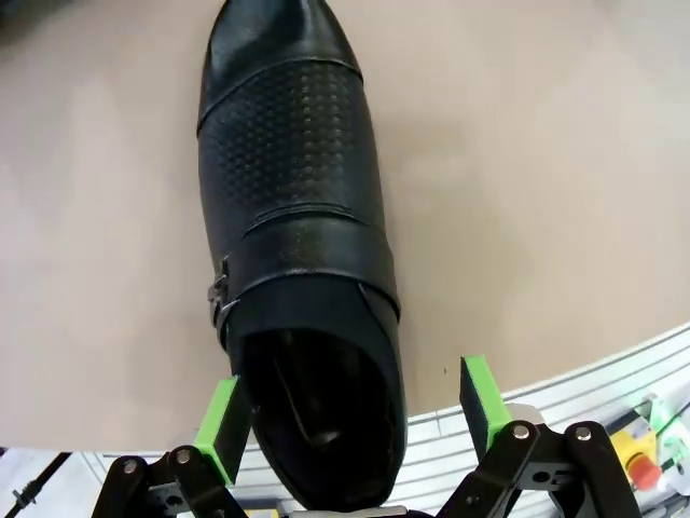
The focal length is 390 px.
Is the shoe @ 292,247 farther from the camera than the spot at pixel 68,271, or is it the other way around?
The spot at pixel 68,271 is farther.

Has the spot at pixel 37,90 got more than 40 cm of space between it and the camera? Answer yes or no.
No.

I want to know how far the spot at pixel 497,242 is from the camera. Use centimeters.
Approximately 22 cm.

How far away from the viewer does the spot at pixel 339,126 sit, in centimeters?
Depth: 16 cm.

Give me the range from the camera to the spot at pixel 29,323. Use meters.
0.24 m from the camera.

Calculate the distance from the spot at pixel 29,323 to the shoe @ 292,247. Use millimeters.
About 263 mm apart.

